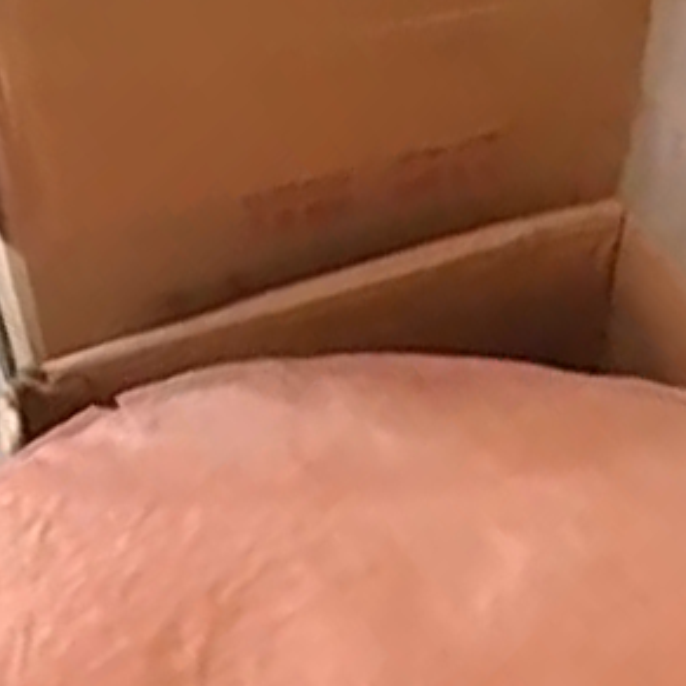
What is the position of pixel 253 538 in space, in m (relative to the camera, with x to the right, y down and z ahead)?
(-0.041, 0.090, 0.737)

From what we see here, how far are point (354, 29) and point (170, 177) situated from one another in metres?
0.140

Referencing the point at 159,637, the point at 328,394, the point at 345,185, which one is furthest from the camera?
the point at 345,185

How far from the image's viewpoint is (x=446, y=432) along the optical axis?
0.820 metres

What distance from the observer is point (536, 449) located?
0.807m

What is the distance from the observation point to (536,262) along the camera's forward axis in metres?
0.985

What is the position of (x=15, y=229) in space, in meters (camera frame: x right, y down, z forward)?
(-0.184, -0.064, 0.908)

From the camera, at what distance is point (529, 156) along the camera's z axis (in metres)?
1.009

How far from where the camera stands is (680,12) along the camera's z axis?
100.6 cm

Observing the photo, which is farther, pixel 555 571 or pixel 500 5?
pixel 500 5

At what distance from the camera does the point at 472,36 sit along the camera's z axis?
36.04 inches

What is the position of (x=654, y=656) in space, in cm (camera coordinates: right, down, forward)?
(13.7, 13.7, 69.1)

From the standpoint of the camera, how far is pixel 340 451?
80.0cm

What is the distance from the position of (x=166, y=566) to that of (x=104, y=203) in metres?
0.275

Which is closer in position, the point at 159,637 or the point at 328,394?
the point at 159,637

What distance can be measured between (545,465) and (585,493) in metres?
0.029

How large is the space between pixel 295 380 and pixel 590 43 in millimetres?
277

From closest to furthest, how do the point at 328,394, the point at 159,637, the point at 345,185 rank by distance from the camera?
the point at 159,637, the point at 328,394, the point at 345,185

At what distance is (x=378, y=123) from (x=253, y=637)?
1.186 feet

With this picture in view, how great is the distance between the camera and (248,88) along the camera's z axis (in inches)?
34.98

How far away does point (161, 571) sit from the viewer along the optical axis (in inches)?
28.37

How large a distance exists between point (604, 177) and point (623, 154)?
0.79 inches

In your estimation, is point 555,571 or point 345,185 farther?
point 345,185
